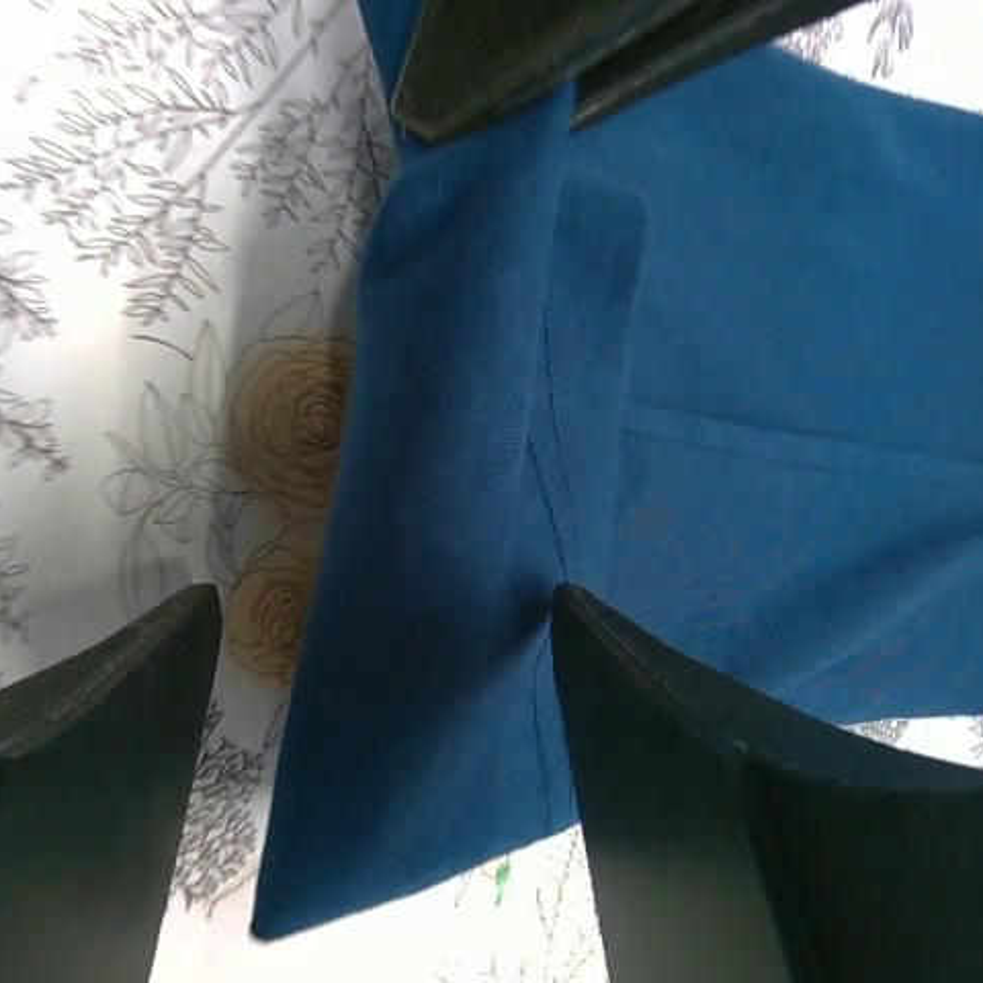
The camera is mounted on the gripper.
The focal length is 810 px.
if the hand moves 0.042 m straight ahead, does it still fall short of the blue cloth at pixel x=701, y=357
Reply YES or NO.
YES

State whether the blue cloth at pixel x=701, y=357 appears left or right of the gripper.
right

